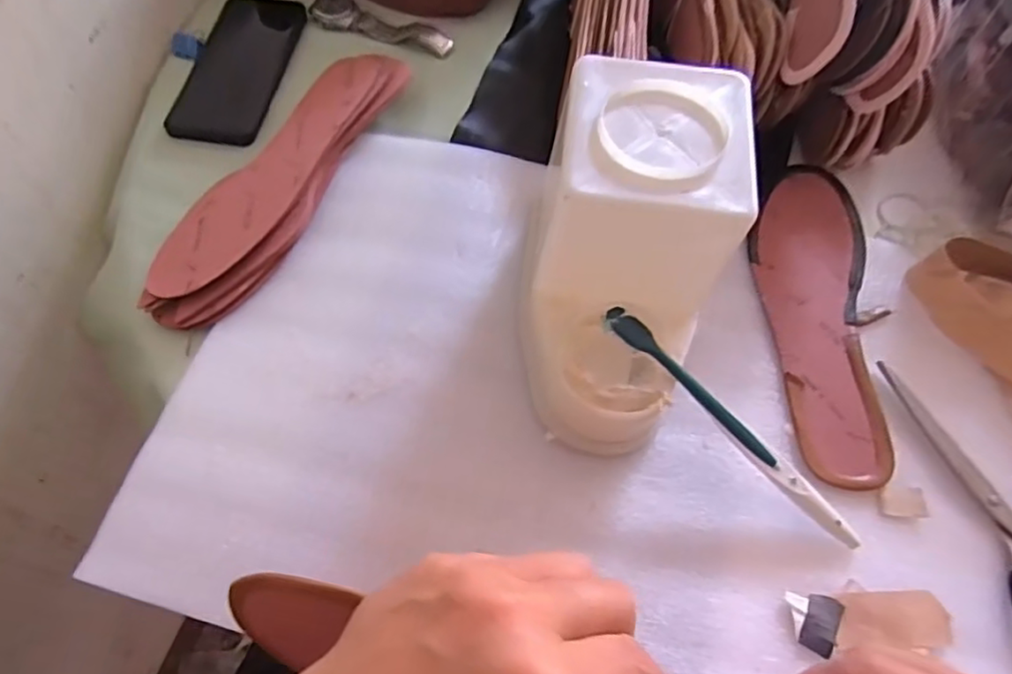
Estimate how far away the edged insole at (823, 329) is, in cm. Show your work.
Opposite edges: (795, 166), (839, 490)
Actual size parallel to the image plane ≈ 21.8 cm
Size in pixels = sqrt((839 - 795)^2 + (490 - 166)^2) = 327 px
Focal length ≈ 610 px
Distance = focal length * actual size / size in pixels = 610 * 21.8 / 327 = 40.7 cm
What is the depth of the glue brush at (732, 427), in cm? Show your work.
Opposite edges: (607, 310), (860, 544)
Actual size parallel to the image plane ≈ 19.0 cm
Size in pixels = sqrt((860 - 607)^2 + (544 - 310)^2) = 345 px
Distance = focal length * actual size / size in pixels = 610 * 19.0 / 345 = 33.6 cm
